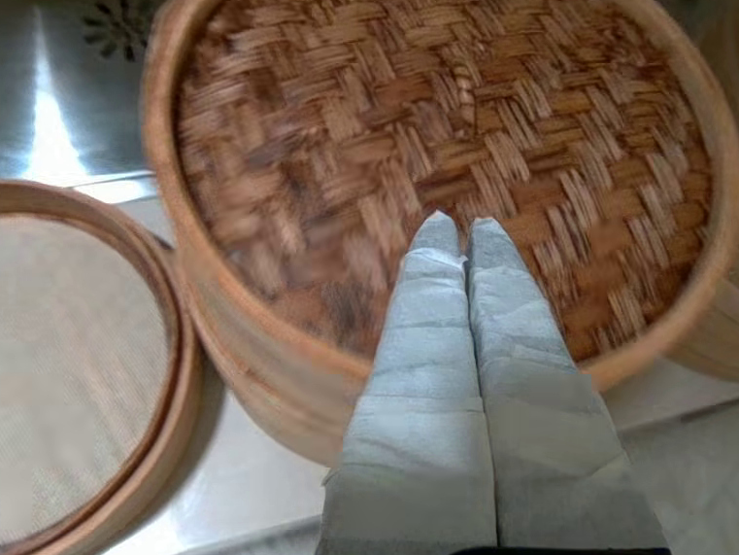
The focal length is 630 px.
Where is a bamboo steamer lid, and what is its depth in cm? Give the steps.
Position in the image: (411, 64)
Opposite edges: (162, 194), (725, 107)
Apparent size = √((725 − 162)² + (194 − 107)²) = 570 px
Physical size ≈ 26.4 cm
Distance = focal length × physical size ÷ apparent size = 630 × 26.4 ÷ 570 = 29.2 cm
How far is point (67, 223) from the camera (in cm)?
48.1
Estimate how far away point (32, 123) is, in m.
0.567
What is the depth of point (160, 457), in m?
0.409
